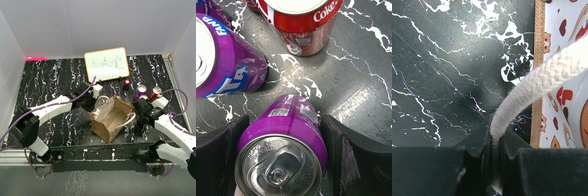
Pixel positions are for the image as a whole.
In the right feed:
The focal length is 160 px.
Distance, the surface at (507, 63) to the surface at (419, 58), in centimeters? roughly 10.7 centimeters
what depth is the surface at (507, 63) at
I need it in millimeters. roughly 205 millimeters
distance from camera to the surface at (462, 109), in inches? roughly 8.5 inches
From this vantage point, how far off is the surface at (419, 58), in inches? roughly 7.7 inches
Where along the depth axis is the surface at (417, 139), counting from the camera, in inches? roughly 8.6 inches
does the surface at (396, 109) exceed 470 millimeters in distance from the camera no
